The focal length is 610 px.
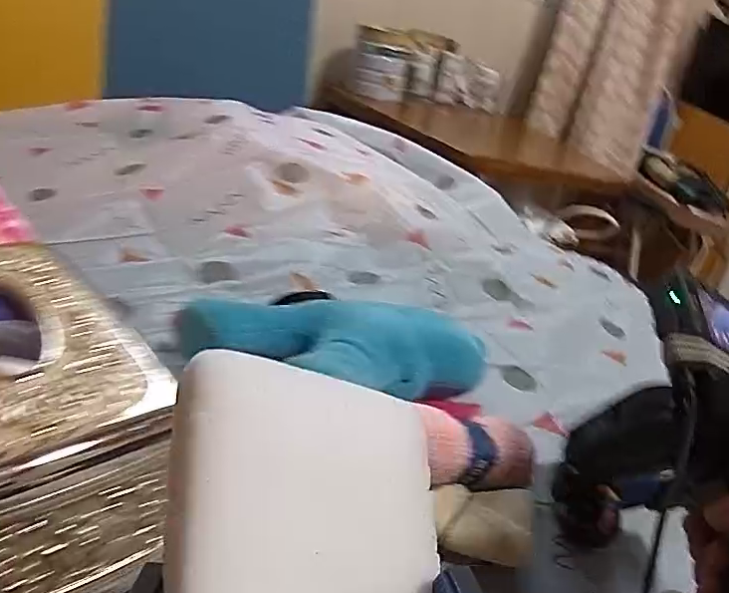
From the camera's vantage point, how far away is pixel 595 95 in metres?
1.596

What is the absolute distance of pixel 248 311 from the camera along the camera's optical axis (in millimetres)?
379

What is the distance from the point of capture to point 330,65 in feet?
4.677

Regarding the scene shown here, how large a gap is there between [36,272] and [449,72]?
4.660 feet

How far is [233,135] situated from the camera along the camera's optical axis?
72.1 centimetres

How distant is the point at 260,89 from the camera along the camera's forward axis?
1050 millimetres

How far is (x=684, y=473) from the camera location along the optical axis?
0.791 feet

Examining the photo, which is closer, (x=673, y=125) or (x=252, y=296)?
(x=252, y=296)

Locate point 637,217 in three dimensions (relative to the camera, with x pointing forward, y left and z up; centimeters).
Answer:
(178.8, -85.7, 27.6)

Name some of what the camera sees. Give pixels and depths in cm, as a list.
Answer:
- patterned tablecloth (311, 190): 65.9 cm
- gold tissue box (12, 420): 18.2 cm

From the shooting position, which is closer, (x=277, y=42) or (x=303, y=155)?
(x=303, y=155)

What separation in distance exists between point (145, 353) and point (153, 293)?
9.50 inches

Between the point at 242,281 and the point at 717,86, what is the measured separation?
2.427 metres

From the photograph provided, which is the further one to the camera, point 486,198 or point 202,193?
point 486,198

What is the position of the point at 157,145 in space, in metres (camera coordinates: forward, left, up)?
(0.719, 0.250, 0.196)

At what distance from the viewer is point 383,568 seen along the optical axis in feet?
0.354

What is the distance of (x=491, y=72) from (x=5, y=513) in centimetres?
164.2

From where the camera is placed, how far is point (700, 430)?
0.226 meters
